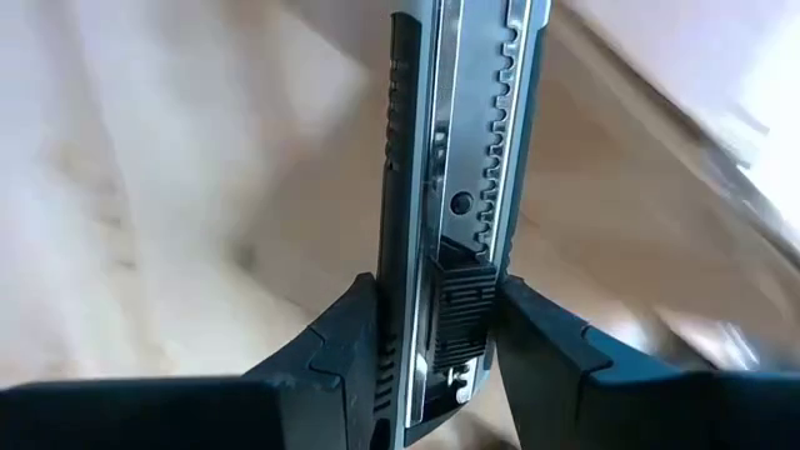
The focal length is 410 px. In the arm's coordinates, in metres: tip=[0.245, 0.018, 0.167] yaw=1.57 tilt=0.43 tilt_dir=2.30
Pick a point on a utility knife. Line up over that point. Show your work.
Utility knife: at (456, 188)
Going straight down, the gripper lands at: (442, 292)
Offset right in the picture ~ -0.005 m, after correcting for the viewing angle (in raw pixels, the point is right of the landing spot)
Offset up in the picture ~ 0.028 m
Picture right, in the arm's axes = (cos(yaw), sin(yaw)) = (cos(1.57), sin(1.57)) = (0.001, 1.000)
Picture up, in the arm's axes = (-sin(yaw), cos(yaw)) = (-1.000, 0.001)
Move = offset right * picture right + offset up * picture up = -0.005 * (0.001, 1.000) + 0.028 * (-1.000, 0.001) = (-0.028, -0.005) m
New position = tip + move = (0.245, 0.018) + (-0.028, -0.005) = (0.217, 0.013) m
Distance to move = sqrt((-0.028)**2 + (-0.005)**2) = 0.028 m
Lined up already (within 0.02 m)? 0.028 >= 0.02, so no
